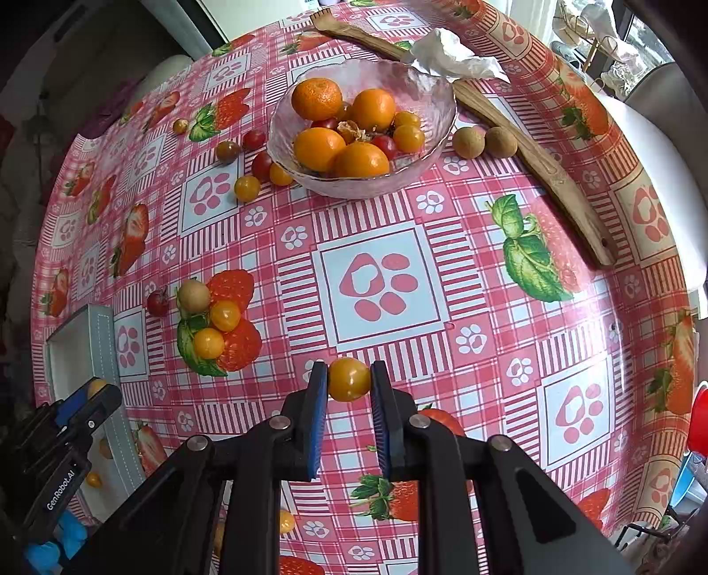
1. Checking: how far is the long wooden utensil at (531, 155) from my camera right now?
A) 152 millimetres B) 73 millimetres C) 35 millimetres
A
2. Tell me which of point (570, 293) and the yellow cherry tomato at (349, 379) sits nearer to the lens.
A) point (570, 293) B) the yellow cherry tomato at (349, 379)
B
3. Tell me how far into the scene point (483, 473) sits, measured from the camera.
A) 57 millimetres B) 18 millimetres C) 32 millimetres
A
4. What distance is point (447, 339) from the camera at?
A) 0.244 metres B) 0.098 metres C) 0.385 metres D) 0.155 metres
D
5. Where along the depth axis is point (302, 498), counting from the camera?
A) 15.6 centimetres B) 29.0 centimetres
A
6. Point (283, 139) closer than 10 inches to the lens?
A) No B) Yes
B
